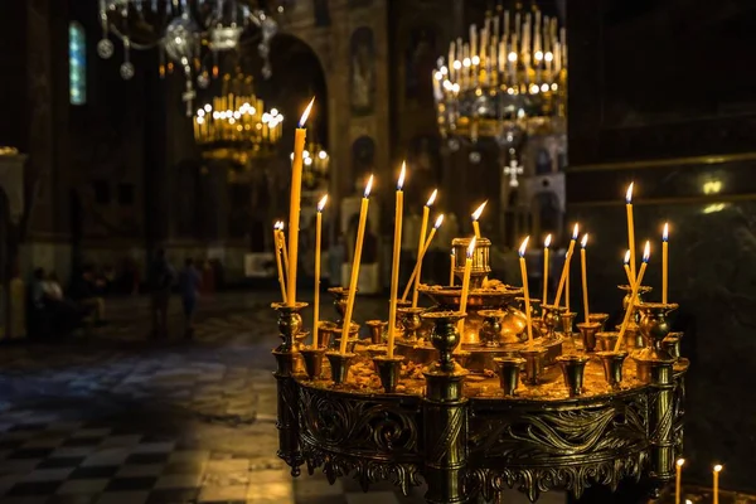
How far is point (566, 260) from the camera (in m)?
2.20
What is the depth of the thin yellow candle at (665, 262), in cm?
193.8
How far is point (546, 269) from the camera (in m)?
2.37
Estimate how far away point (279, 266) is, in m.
1.98
